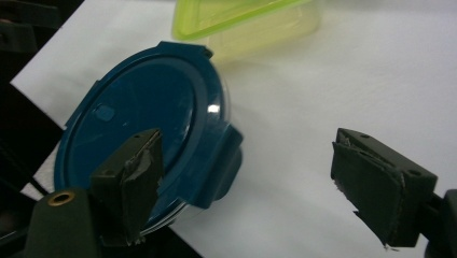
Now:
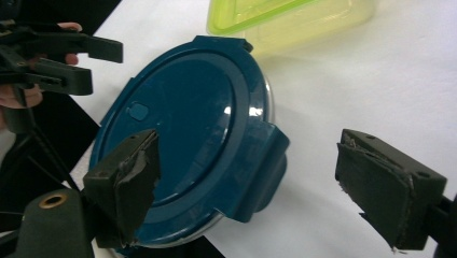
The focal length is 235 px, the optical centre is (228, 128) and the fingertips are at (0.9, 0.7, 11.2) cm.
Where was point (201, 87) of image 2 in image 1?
[165, 90]
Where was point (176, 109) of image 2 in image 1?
[142, 110]
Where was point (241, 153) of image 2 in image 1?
[201, 148]
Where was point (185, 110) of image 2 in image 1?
[151, 111]
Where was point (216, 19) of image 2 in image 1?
[180, 25]
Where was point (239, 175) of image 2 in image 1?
[199, 167]
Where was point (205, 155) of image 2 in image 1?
[171, 151]
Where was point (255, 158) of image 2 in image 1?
[213, 152]
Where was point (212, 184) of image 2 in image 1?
[176, 176]
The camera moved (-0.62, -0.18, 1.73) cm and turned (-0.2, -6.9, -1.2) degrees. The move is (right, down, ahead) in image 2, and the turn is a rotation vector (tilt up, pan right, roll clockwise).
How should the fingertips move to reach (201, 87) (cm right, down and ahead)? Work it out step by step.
In image 1: (165, 90)
Lens distortion: small
With the camera's turn undone = (165, 90) rotated by (0.2, 6.9, 1.2) degrees = (195, 89)
Shift in x = 195 − 201 = -6 px, too small to triangulate
Estimated depth ≈ 15.5 cm
Right of the camera = (x − centre x) × depth / focal length = (201 − 228) × 15.5 / 235 = -1.8 cm
Down from the camera = (y − centre y) × depth / focal length = (87 − 128) × 15.5 / 235 = -2.7 cm
Offset = (right, down, depth) − fingertips = (-1.8, -2.7, 15.5) − (0.9, 0.7, 11.2) = (-2.7, -3.4, 4.3) cm
Would closing now pinch that exact spot? no
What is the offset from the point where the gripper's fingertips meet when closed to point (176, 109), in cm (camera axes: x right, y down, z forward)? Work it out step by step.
In image 1: (142, 110)
Lens distortion: small
With the camera's turn undone = (142, 110) rotated by (0.2, 6.9, 1.2) degrees = (173, 108)
Shift in x = 173 − 176 = -3 px, too small to triangulate
Estimated depth ≈ 15.8 cm
Right of the camera = (x − centre x) × depth / focal length = (176 − 228) × 15.8 / 235 = -3.5 cm
Down from the camera = (y − centre y) × depth / focal length = (109 − 128) × 15.8 / 235 = -1.3 cm
Offset = (right, down, depth) − fingertips = (-3.5, -1.3, 15.8) − (0.9, 0.7, 11.2) = (-4.4, -2.0, 4.6) cm
Would closing now pinch that exact spot? no
